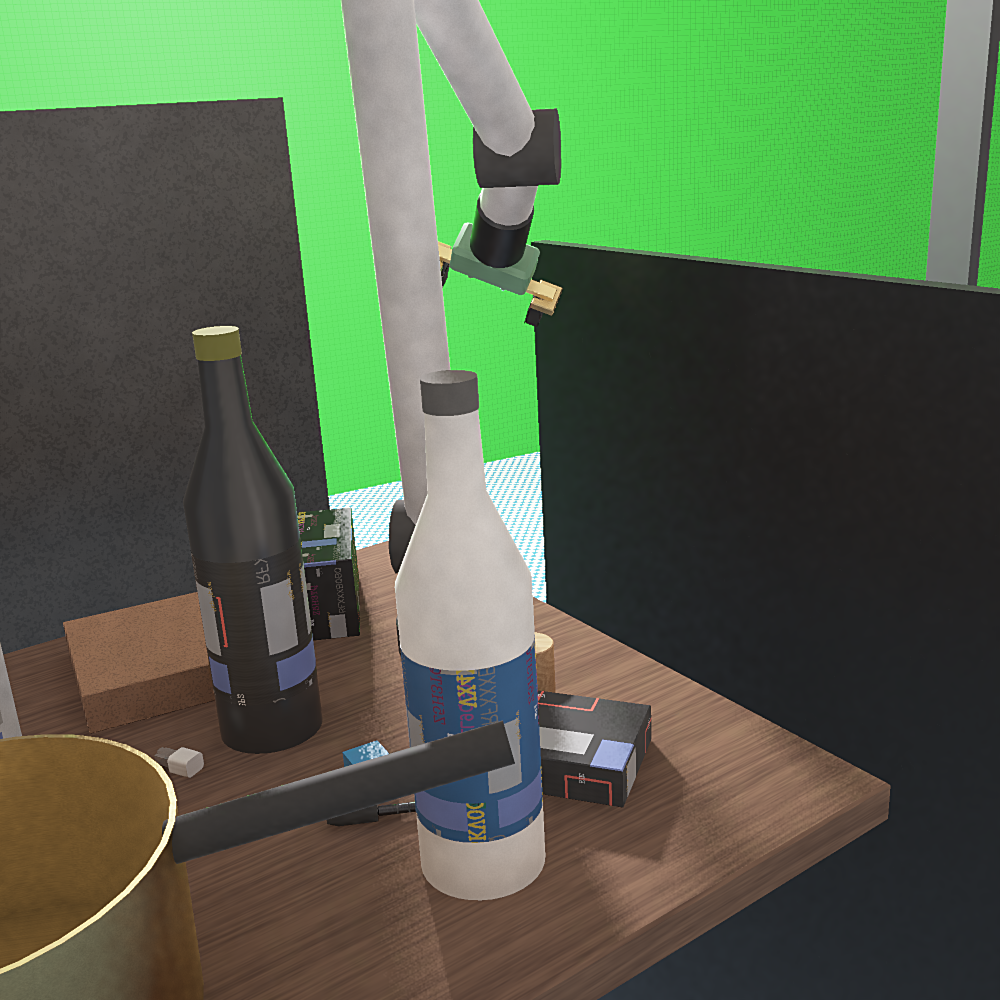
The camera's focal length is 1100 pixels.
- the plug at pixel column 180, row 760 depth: 77.0cm
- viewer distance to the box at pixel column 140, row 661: 87.1cm
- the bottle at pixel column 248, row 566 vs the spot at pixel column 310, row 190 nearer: the bottle at pixel column 248, row 566
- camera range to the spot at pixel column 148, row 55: 322.5cm
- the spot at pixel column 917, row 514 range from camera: 87.3cm
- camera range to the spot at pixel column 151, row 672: 85.3cm
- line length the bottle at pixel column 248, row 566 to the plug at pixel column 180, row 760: 14.8cm
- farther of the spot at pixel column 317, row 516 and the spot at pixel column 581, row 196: the spot at pixel column 581, row 196
